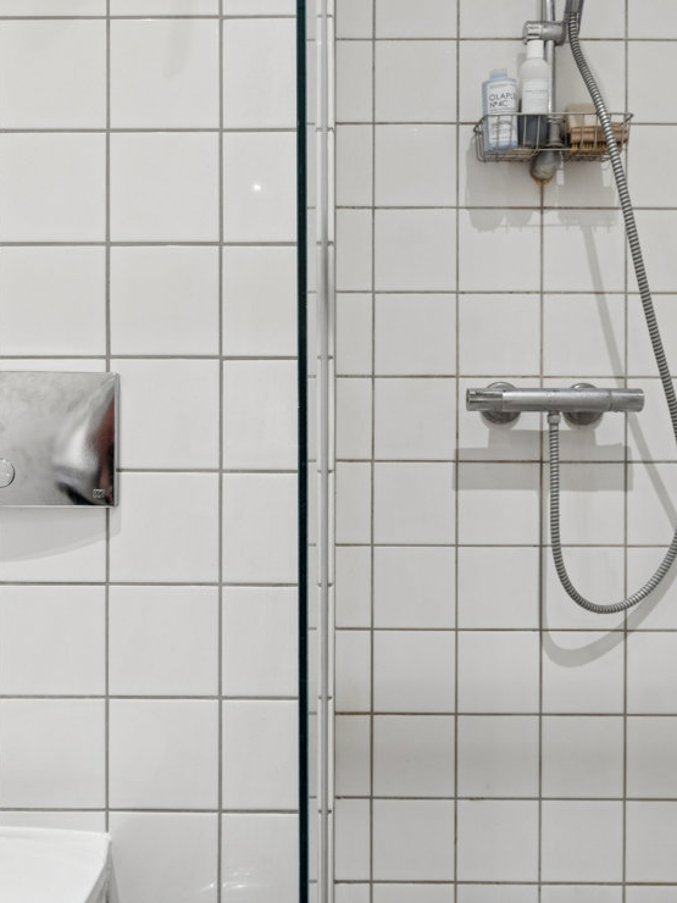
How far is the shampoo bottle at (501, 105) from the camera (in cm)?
134.6
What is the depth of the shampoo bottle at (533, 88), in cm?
133.5
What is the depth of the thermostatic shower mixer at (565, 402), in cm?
137.8
